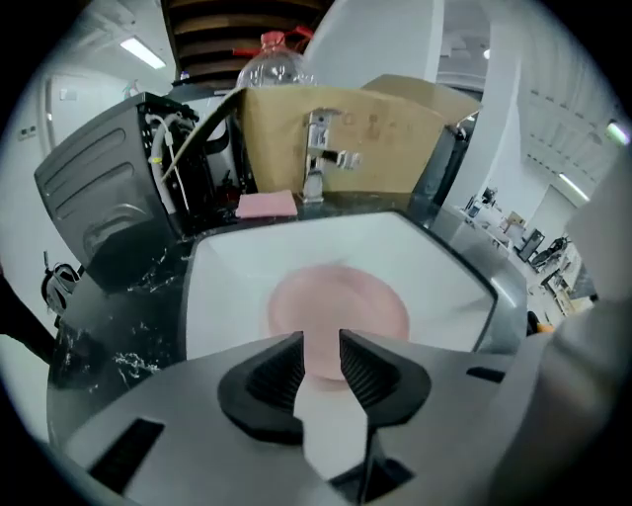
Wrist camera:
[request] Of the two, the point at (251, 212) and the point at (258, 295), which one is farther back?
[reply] As for the point at (251, 212) and the point at (258, 295), the farther away is the point at (258, 295).
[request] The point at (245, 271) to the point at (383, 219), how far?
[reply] The 3D distance between the point at (245, 271) and the point at (383, 219) comes to 13.1 inches.
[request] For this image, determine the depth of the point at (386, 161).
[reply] The camera is separated from the point at (386, 161) by 13.8 inches.
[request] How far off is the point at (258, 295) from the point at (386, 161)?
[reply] The distance separating the point at (386, 161) and the point at (258, 295) is roughly 18.3 inches.
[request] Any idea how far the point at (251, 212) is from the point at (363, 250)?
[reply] The estimated distance from the point at (363, 250) to the point at (251, 212) is 9.8 inches.
